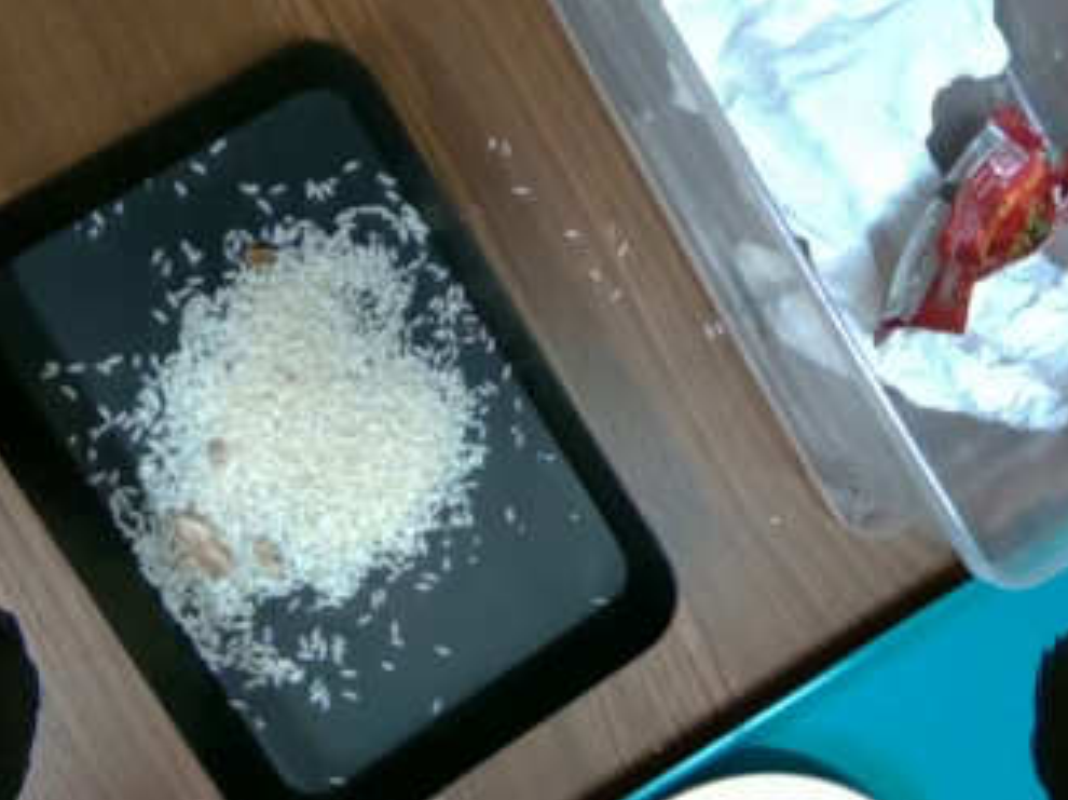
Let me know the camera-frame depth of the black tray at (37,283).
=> 408 mm.
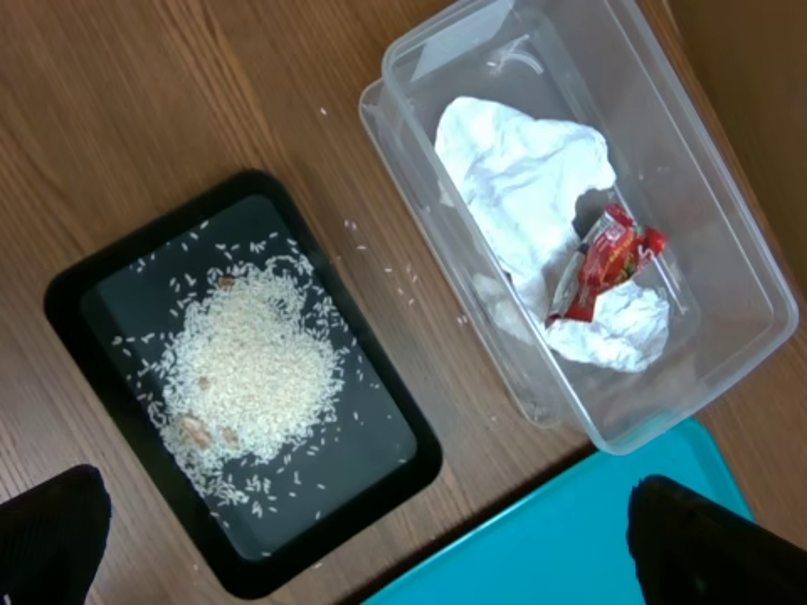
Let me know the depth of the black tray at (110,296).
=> 408 mm.
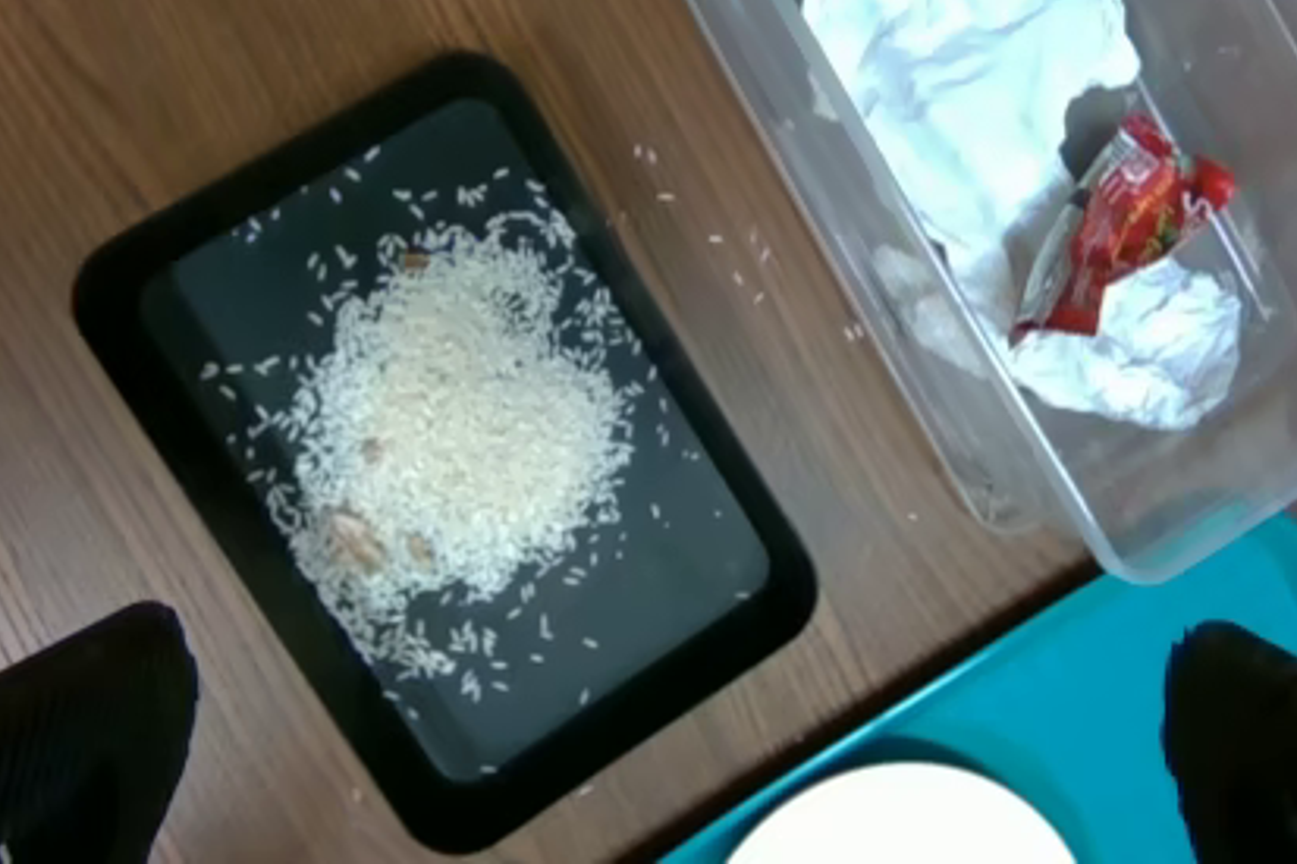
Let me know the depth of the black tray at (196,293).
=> 408 mm.
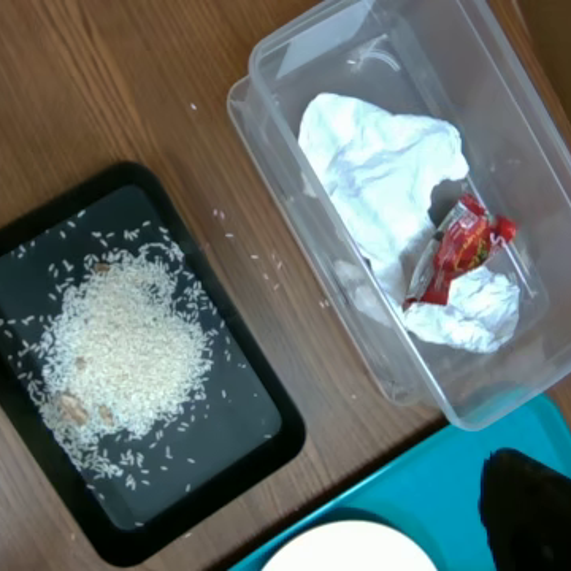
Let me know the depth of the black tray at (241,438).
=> 440 mm.
